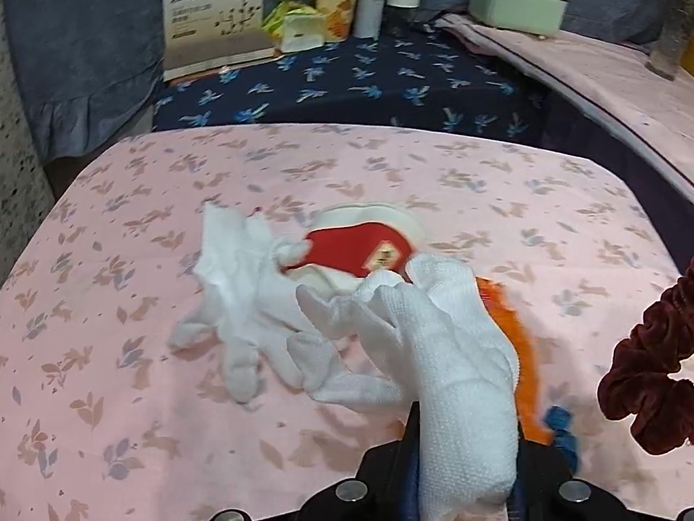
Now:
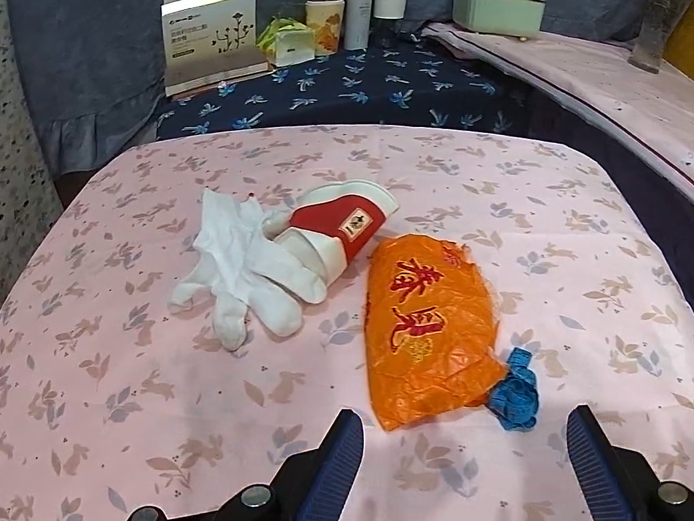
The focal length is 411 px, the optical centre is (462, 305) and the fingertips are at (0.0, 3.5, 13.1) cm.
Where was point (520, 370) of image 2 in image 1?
[561, 435]
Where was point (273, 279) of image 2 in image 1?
[289, 325]
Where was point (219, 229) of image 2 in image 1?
[223, 252]
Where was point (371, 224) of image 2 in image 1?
[399, 259]
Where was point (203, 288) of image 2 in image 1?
[207, 328]
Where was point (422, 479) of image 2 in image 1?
out of view
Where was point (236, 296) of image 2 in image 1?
[246, 339]
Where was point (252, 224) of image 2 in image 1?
[261, 248]
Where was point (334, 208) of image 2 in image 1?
[356, 237]
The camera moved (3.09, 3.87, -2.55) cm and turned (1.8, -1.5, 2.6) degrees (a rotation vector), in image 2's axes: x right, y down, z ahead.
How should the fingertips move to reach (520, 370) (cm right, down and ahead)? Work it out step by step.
In image 1: (561, 435)
Lens distortion: too large to triangulate
Estimated depth: about 24.0 cm
Right of the camera = (x - centre x) * depth / focal length = (520 - 462) * 24.0 / 411 = 3.4 cm
Down from the camera = (y - centre y) * depth / focal length = (370 - 305) * 24.0 / 411 = 3.8 cm
Offset = (right, down, depth) - fingertips = (3.4, 3.8, 24.0) - (0.0, 3.5, 13.1) = (3.4, 0.3, 10.9) cm
Would the fingertips close on that exact spot? no
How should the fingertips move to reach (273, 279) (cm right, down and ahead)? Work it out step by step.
In image 1: (289, 325)
Lens distortion: large, but it has little effect on this depth
Corrected for the turn = (289, 325) rotated by (-1.8, 1.5, -2.6) degrees = (303, 345)
Disparity in y = 345 - 279 = 66 px
Pixels from centre = 345 - 305 = 40 px
Depth = (focal length * move down - pixels from centre * move ahead) / disparity = (411 * 3.87 - 40 * (-2.55)) / 66 = (1590.57 - (-102)) / 66 = 1692.57 / 66 = 25.6 cm
Right of the camera: about -12.8 cm
Down from the camera: about -1.7 cm
Offset = (right, down, depth) - fingertips = (-12.8, -1.7, 25.6) - (0.0, 3.5, 13.1) = (-12.8, -5.2, 12.5) cm
Would the fingertips close on that exact spot? no
